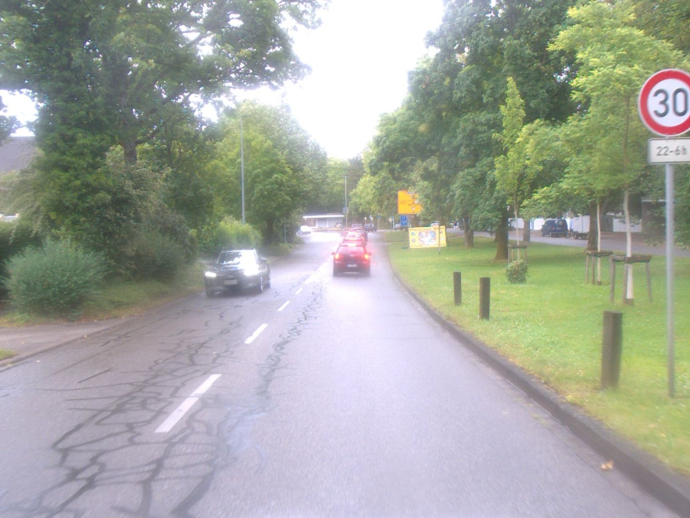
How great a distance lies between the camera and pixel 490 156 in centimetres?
3705

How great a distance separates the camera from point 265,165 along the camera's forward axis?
5548 centimetres

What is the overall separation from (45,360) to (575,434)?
27.2ft

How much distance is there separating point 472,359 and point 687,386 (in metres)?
3.61

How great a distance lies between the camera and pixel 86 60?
17.3m

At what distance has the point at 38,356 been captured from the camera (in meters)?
12.1

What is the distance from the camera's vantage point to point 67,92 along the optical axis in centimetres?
1811

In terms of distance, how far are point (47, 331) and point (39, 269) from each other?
8.34ft

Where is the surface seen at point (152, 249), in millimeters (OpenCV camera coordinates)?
(-6143, -302, 24442)

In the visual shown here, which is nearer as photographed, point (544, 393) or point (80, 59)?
point (544, 393)

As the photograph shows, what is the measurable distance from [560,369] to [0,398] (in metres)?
6.11

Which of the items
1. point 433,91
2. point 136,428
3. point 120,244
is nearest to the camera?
point 136,428

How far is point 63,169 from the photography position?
18.5 m

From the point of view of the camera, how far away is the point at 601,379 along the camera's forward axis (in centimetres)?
773

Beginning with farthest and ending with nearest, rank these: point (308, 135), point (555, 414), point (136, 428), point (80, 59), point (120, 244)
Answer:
point (308, 135)
point (120, 244)
point (80, 59)
point (555, 414)
point (136, 428)

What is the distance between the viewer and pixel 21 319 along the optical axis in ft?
56.6

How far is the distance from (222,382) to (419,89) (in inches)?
1353

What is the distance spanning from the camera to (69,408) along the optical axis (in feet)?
24.9

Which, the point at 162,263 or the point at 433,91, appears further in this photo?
the point at 433,91

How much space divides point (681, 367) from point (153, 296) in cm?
1726

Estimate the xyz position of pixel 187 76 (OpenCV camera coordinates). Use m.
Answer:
(-3.80, -4.19, 18.45)

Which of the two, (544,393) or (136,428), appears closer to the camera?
(136,428)

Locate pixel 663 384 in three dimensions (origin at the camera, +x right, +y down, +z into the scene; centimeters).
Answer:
(316, 119, 759)
